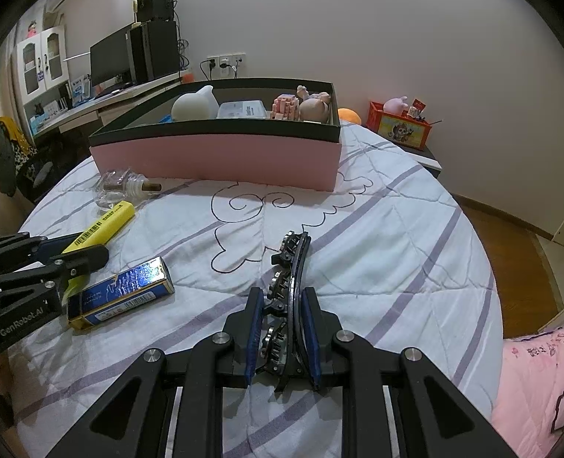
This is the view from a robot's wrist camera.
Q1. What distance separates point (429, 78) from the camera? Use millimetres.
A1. Estimated at 867 millimetres.

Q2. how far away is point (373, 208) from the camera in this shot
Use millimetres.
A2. Depth: 169 millimetres.

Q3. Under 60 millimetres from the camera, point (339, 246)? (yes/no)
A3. no

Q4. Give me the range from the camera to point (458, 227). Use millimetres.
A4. I'd estimate 157 millimetres.

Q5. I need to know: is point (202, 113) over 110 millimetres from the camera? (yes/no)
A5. yes

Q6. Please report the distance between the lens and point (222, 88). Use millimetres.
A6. Estimated at 329 millimetres.

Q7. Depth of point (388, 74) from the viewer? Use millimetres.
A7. 934 millimetres or so.

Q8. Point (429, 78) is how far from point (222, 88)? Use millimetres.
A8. Roughly 1238 millimetres.

